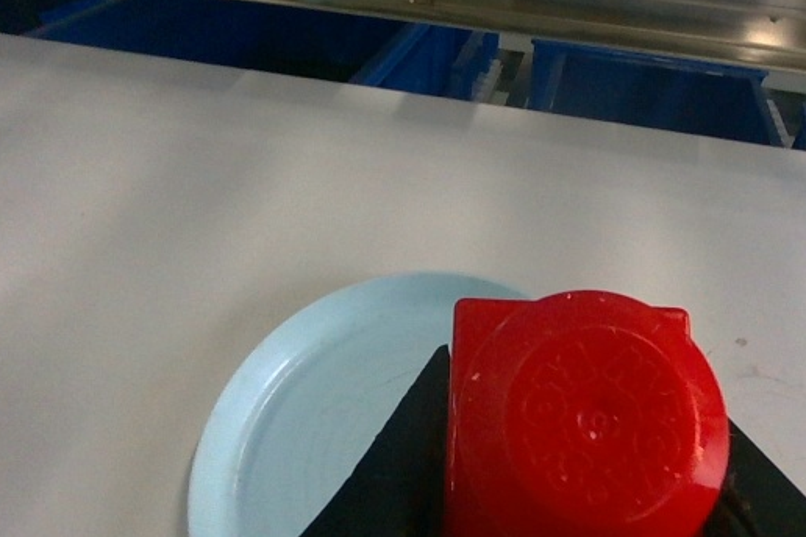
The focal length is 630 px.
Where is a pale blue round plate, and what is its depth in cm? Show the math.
Pixel: (300, 411)
Opposite edges: (190, 536), (433, 274)
Size in the image = √((433 − 190)² + (536 − 274)²) = 357 px
Actual size ≈ 15.2 cm
Depth = focal length × actual size ÷ size in the image = 630 × 15.2 ÷ 357 = 26.8 cm
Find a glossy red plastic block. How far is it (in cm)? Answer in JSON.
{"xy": [588, 425], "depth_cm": 6.4}
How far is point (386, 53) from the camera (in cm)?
64.2
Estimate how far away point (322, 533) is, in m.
0.062
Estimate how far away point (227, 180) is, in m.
0.394
